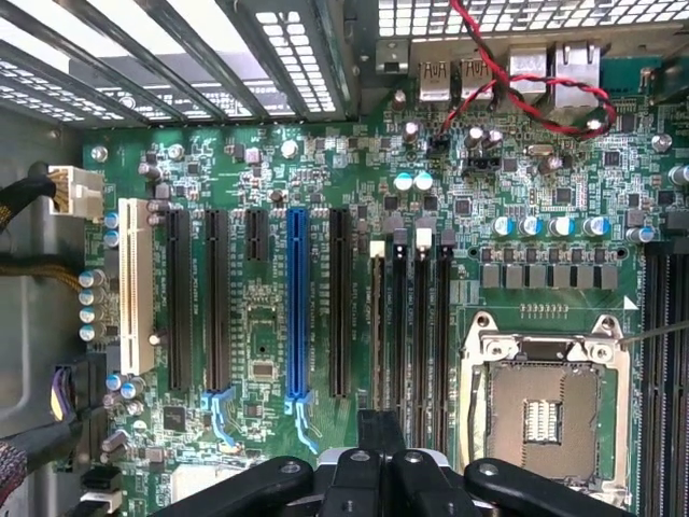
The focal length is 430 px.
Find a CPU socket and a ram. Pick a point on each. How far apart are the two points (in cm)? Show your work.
CPU socket: at (538, 409), depth ≈ 20.1 cm
Ram: at (378, 333), depth ≈ 20.5 cm
Offset in the image plane ≈ 8.5 cm
Depth offset = 20.5 − 20.1 = 0.4 cm
Straight-line distance = √(offset in the image plane² + depth offset²) = √(8.5² + 0.4²) = 8.5 cm
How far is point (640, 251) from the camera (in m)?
0.193
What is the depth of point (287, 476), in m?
0.089
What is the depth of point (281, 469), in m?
0.092
